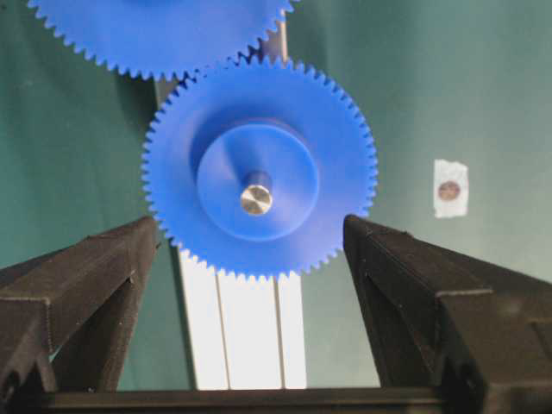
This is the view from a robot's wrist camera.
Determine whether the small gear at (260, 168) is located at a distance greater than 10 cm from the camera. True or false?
True
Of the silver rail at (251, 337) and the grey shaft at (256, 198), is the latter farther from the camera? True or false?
False
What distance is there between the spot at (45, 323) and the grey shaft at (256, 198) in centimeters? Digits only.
11.4
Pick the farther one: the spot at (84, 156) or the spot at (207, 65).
spot at (84, 156)
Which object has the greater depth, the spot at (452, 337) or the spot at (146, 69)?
spot at (146, 69)
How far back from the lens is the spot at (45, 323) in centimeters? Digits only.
9.9
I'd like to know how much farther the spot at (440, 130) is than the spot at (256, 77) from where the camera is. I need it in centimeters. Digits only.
8.8
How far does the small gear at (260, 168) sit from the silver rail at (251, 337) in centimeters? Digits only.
13.6
